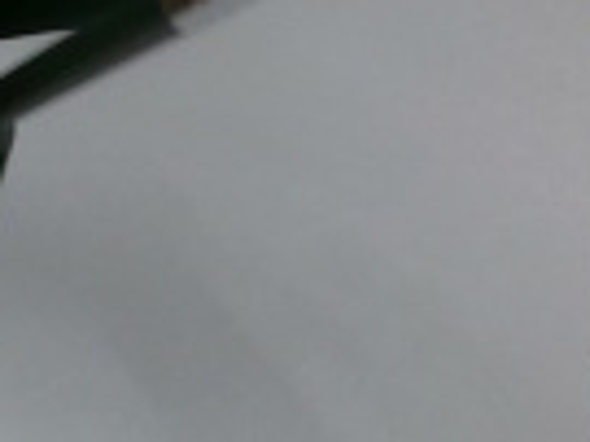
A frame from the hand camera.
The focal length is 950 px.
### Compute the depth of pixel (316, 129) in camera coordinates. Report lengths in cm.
That's 42.3 cm.

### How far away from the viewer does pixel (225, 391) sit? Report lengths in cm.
28.0 cm, roughly.

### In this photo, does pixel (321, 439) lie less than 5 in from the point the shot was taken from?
No

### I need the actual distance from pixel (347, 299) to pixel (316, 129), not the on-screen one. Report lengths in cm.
Around 12.0 cm.

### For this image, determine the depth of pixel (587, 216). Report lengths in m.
The camera is 0.372 m from pixel (587, 216).

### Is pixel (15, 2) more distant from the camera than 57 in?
No

